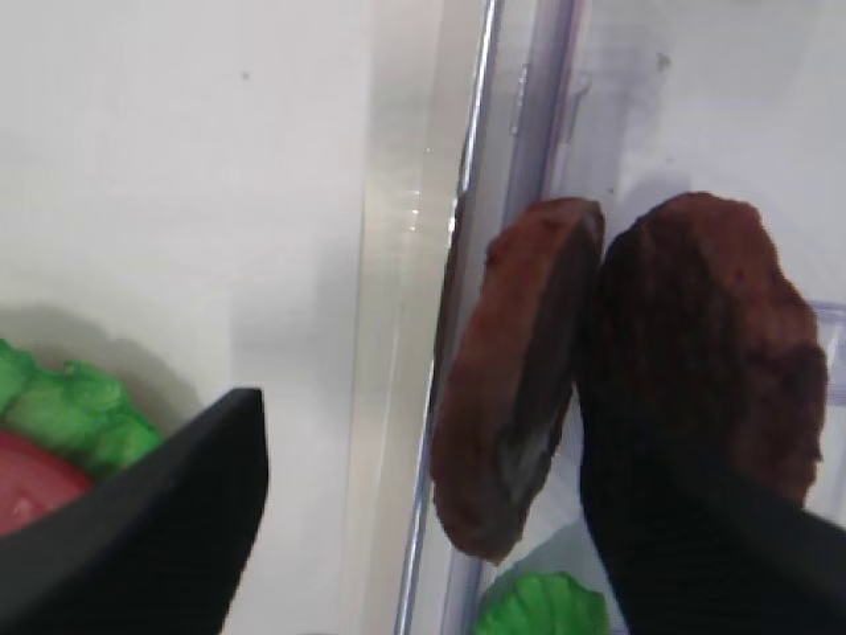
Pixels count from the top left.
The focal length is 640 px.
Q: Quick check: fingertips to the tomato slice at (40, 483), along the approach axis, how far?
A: 36 mm more.
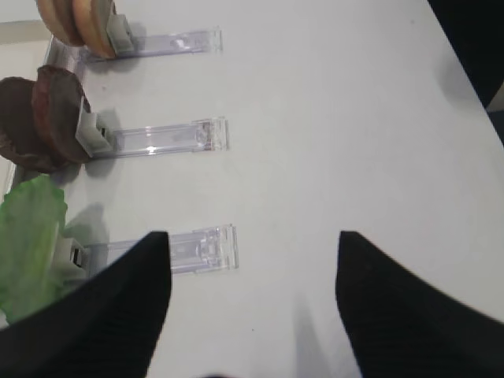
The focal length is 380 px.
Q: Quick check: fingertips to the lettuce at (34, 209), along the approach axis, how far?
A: 156 mm more.
